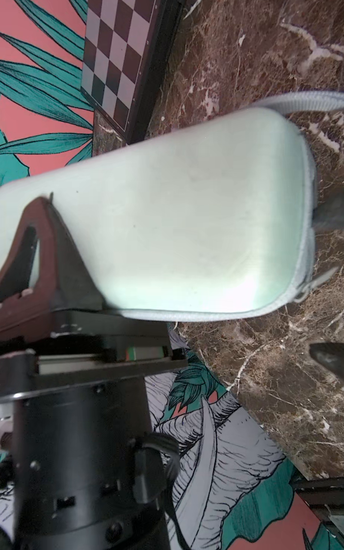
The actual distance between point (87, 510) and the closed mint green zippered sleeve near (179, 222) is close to 106 millimeters.
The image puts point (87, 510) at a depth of 81 millimeters.
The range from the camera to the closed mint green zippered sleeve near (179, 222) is 98 millimeters.
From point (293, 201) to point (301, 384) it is 356 millimeters.
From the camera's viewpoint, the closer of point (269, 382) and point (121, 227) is point (121, 227).
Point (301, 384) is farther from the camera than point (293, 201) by 270 millimeters.
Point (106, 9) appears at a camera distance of 363 millimeters.
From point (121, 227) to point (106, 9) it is 422 millimeters.
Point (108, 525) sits 82 millimeters from the camera.
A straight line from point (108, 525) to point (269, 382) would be 370 millimeters long.
